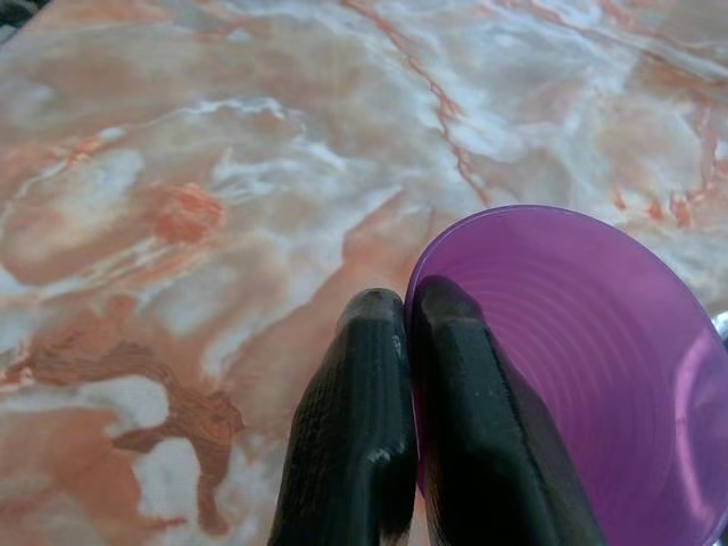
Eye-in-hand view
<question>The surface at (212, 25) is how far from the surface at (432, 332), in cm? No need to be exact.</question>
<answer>39 cm.</answer>
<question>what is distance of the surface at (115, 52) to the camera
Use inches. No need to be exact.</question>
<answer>13 in.</answer>
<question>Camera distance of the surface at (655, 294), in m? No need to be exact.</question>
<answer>0.12 m.</answer>
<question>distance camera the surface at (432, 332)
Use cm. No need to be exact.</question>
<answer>7 cm.</answer>
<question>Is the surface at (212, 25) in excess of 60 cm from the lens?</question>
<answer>No.</answer>
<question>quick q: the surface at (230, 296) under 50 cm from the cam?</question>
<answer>Yes.</answer>
